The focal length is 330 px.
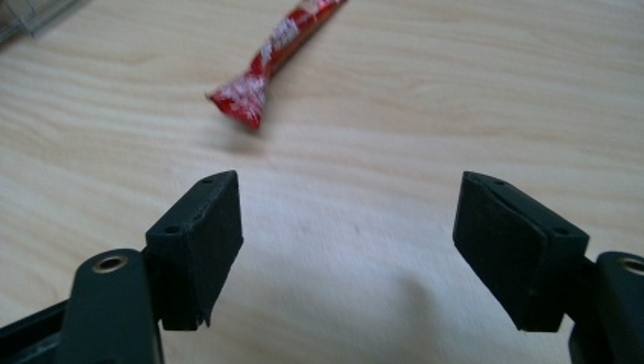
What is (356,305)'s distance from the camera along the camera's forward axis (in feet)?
0.381

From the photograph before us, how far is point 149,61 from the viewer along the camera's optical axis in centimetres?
19.1

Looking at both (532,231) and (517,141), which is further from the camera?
(517,141)

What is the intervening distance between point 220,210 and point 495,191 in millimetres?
73

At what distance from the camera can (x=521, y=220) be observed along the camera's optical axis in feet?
0.245

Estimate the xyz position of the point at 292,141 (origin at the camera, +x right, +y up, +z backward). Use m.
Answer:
(-0.013, 0.020, -0.157)

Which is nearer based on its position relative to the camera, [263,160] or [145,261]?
[145,261]

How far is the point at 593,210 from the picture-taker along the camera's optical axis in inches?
5.51

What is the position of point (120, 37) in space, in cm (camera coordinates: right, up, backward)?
(-12.5, 9.2, -20.5)

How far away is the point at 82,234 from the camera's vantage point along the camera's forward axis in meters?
0.130

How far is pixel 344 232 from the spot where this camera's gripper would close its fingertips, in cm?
2.2

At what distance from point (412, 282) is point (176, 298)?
0.271 ft

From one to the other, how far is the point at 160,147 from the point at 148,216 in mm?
36

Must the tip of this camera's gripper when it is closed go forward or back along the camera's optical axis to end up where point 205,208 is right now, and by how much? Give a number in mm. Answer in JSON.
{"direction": "back", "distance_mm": 34}

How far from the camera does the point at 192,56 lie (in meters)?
0.194

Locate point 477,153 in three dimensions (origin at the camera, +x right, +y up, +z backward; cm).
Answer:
(7.4, 1.4, -15.5)

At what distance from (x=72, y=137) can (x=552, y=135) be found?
23.5cm

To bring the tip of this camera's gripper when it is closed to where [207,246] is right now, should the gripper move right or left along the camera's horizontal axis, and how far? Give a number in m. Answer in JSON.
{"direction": "left", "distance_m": 0.036}

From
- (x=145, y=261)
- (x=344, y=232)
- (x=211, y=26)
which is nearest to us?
(x=145, y=261)

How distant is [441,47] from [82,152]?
20.3cm

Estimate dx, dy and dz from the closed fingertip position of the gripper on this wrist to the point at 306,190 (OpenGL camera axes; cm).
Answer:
(-1.5, 0.5, -3.0)

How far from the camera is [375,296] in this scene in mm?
118

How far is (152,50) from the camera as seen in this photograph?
19.7cm

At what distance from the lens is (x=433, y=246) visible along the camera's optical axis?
12.9 centimetres

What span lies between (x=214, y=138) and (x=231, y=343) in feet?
0.301

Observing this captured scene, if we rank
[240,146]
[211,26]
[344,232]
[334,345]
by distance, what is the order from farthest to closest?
1. [211,26]
2. [240,146]
3. [344,232]
4. [334,345]

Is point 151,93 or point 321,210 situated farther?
point 151,93
